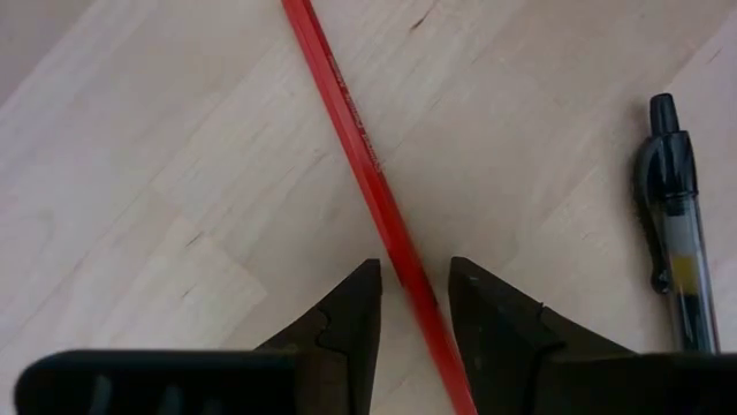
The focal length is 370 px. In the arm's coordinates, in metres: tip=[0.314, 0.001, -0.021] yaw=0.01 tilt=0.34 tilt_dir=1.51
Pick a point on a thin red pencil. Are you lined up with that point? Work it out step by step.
Thin red pencil: pixel (358, 150)
Where the gripper would land: (406, 277)
Offset right in the picture ≈ -0.014 m
Offset up in the picture ≈ 0.036 m
Picture right, in the arm's axes = (cos(yaw), sin(yaw)) = (cos(0.01), sin(0.01)) = (1.000, 0.010)
Picture up, in the arm's axes = (-sin(yaw), cos(yaw)) = (-0.010, 1.000)
Move = offset right * picture right + offset up * picture up = -0.014 * (1.000, 0.010) + 0.036 * (-0.010, 1.000) = (-0.014, 0.036) m
Target = tip + move = (0.314, 0.001) + (-0.014, 0.036) = (0.300, 0.037) m
Length of the move = sqrt((-0.014)^2 + 0.036^2) = 0.039 m
Lined up (within 0.02 m)? 0.039 >= 0.02, so no
